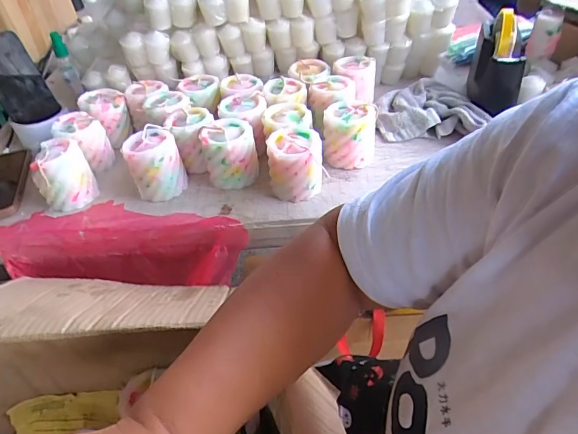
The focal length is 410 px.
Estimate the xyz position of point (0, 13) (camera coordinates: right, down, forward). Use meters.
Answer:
(-0.608, -0.429, 0.860)

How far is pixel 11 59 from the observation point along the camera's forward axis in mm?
621

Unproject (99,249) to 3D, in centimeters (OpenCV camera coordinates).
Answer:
(-24.7, 4.2, 53.3)

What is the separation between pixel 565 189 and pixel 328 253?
0.16 meters

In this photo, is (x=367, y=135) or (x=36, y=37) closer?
(x=367, y=135)

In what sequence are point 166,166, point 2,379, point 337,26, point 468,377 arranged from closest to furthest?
point 468,377
point 2,379
point 166,166
point 337,26

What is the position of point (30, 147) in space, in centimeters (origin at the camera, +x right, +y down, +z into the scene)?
(-42.4, -11.4, 67.1)

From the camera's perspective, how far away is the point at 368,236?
297mm

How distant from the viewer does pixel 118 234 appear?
52.3 cm

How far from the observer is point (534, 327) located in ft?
0.66

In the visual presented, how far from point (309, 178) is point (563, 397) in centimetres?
36.3

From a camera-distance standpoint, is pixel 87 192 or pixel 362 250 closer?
pixel 362 250

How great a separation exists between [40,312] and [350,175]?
394 millimetres

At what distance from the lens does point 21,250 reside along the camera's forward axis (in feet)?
1.73

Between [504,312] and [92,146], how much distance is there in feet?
1.85

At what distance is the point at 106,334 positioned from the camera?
0.36 m

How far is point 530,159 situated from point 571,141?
0.063 ft

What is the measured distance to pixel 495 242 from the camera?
0.23 meters

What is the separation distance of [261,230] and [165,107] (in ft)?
0.80

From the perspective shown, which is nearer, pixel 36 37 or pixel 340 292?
pixel 340 292

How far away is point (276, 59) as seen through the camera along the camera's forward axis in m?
0.70

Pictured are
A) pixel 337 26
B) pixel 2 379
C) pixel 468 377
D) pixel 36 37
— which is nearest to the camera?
pixel 468 377

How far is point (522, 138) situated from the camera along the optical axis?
22.2cm
